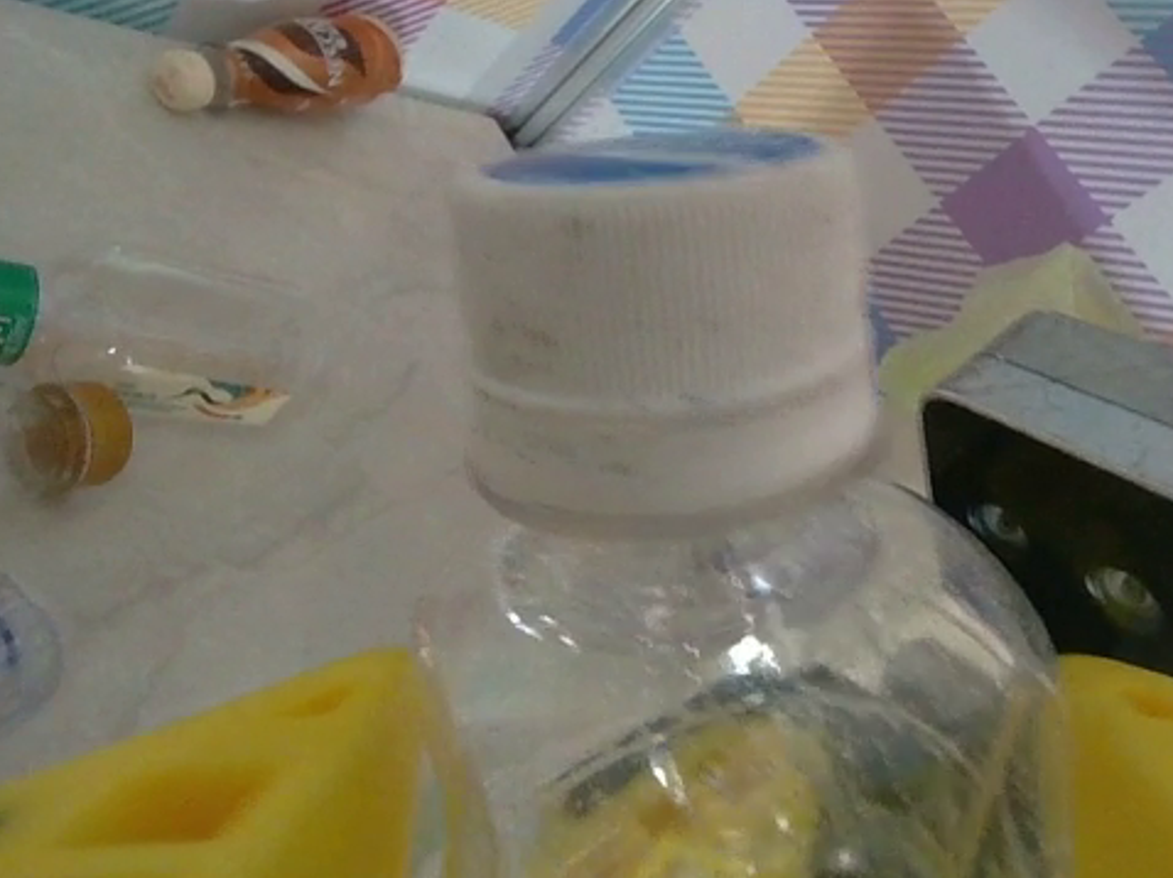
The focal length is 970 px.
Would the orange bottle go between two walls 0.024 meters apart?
Nope
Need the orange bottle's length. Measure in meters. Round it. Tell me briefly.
Looks like 0.16 meters.
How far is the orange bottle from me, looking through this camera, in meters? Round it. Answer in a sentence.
Its depth is about 0.57 meters.
